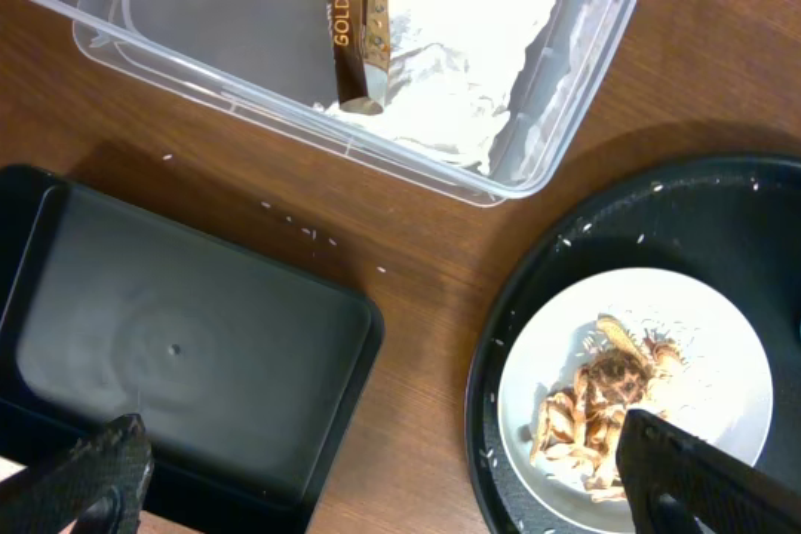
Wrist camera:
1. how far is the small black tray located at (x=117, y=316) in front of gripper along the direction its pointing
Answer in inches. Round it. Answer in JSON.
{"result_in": 9}
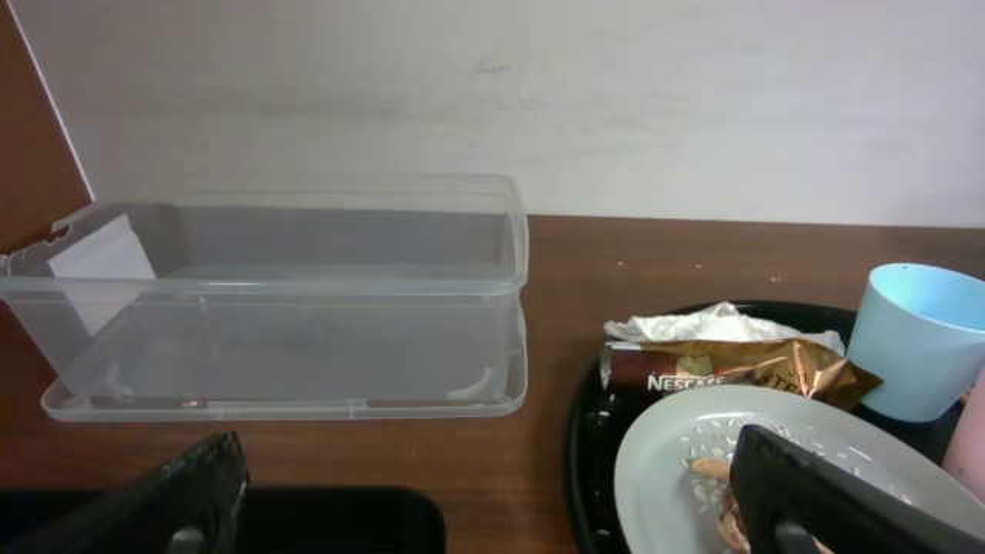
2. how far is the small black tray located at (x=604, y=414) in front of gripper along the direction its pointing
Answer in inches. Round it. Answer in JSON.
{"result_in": 7}
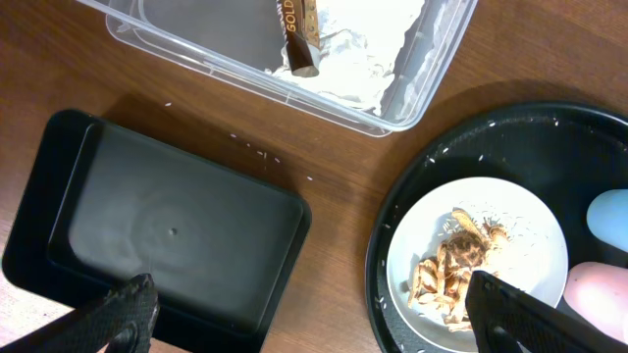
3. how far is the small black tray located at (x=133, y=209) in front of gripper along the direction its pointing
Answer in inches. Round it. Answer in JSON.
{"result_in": 9}
